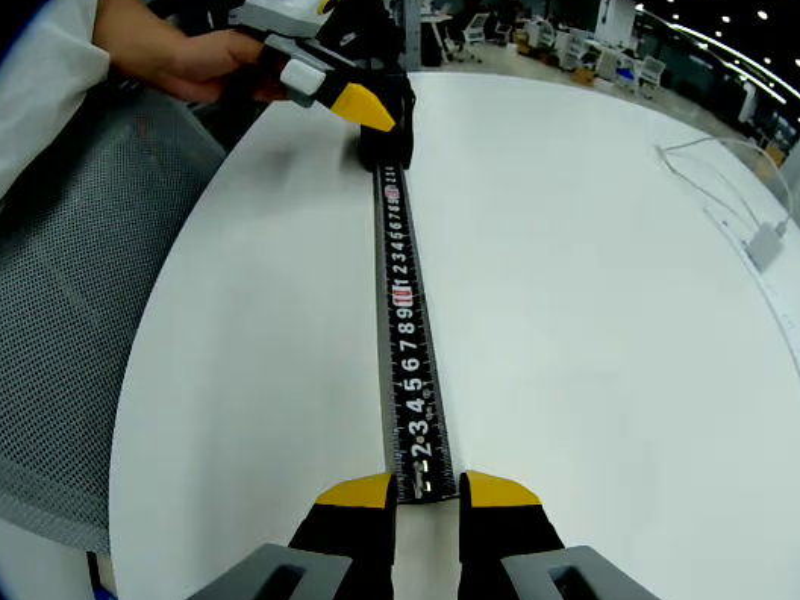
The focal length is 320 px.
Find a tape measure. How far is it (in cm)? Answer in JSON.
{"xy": [418, 452], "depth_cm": 12.3}
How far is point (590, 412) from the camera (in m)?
0.146
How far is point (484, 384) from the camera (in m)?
0.154
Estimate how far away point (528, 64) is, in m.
3.062
